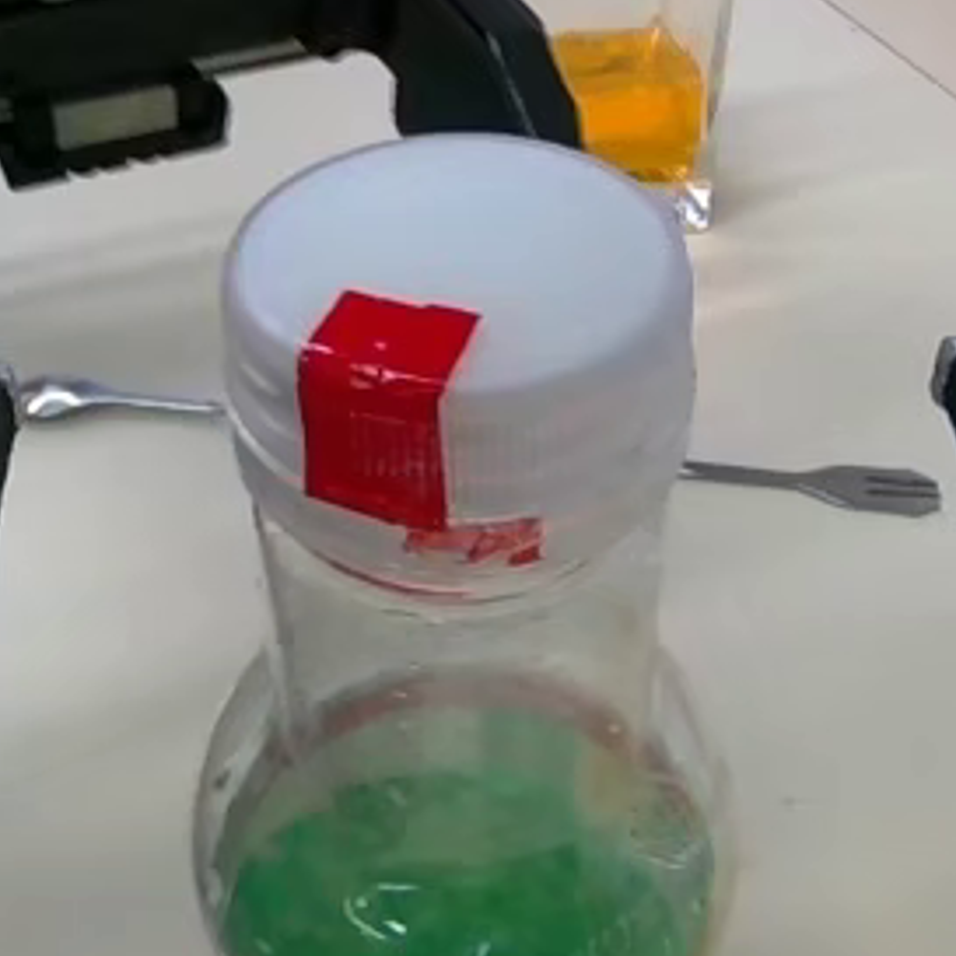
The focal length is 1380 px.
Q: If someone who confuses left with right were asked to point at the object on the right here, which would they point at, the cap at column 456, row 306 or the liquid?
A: The cap.
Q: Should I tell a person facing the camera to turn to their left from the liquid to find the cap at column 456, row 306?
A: No.
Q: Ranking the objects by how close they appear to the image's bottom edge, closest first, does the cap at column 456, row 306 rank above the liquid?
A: Yes.
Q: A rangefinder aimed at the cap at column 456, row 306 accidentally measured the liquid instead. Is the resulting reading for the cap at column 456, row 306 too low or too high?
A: Too high.
